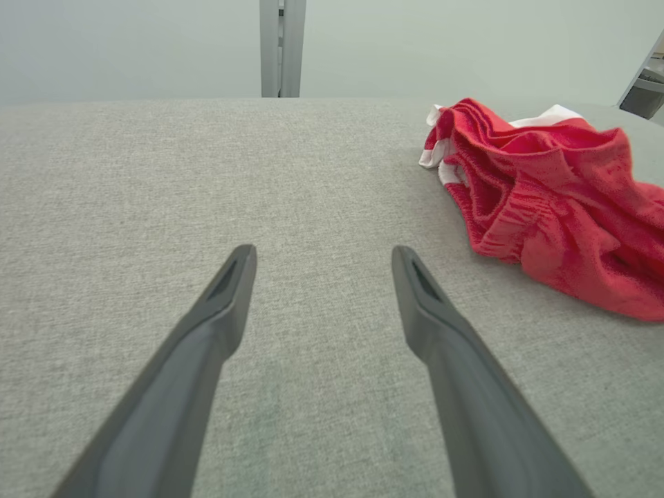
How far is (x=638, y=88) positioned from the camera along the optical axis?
97.1cm

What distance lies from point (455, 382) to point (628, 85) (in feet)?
4.24

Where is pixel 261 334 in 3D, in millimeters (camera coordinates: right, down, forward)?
(-32, 39, 154)

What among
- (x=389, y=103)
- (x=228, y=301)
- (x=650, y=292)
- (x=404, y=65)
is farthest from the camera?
(x=404, y=65)

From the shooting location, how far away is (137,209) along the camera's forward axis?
0.20 m

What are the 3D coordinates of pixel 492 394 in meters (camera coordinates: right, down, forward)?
(0.030, 0.027, 0.064)

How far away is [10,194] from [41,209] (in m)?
0.03

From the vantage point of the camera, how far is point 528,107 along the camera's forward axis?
432 millimetres

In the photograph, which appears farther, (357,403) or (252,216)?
(252,216)

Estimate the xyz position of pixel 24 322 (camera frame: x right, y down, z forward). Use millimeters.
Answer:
(-136, 33, 140)

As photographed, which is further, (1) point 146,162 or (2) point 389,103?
(2) point 389,103

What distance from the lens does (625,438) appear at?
0.15 metres

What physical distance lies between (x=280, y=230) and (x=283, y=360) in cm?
7.9

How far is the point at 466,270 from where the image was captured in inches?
7.80

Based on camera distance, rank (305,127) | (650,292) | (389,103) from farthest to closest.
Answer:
(389,103) > (305,127) > (650,292)

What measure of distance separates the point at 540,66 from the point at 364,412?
961 mm

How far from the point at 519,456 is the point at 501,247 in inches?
6.22

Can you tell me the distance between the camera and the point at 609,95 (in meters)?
0.94

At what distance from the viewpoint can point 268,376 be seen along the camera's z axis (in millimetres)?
142

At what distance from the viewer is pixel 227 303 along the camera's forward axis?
8.0cm

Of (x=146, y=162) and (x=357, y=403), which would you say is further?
(x=146, y=162)

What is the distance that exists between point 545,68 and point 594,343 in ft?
2.89

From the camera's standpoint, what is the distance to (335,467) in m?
0.13
